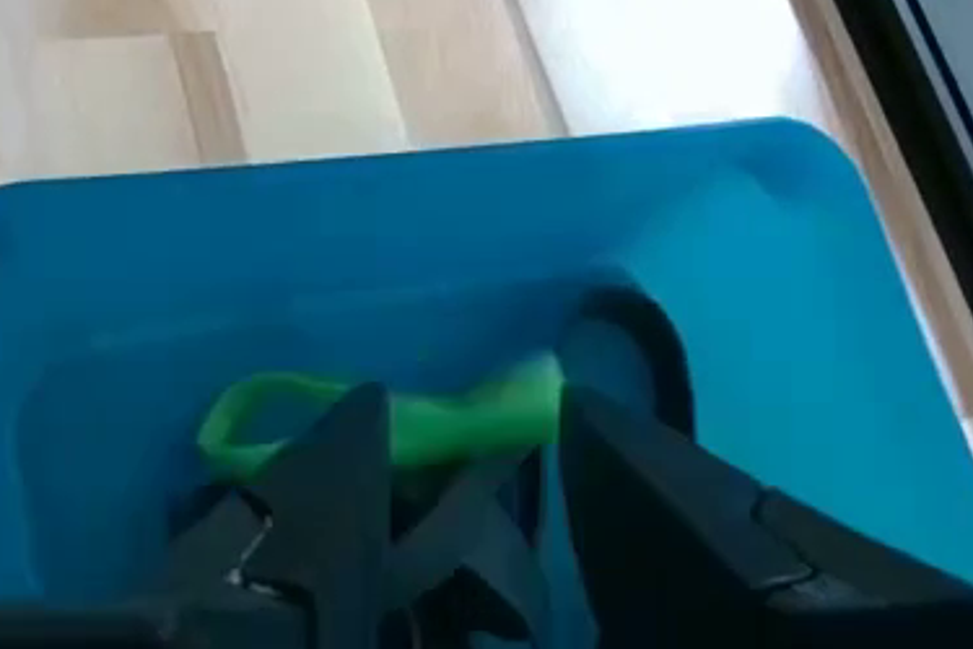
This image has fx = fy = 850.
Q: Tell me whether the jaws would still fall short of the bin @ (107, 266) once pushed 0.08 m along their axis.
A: No
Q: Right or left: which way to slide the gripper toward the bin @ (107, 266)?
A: left
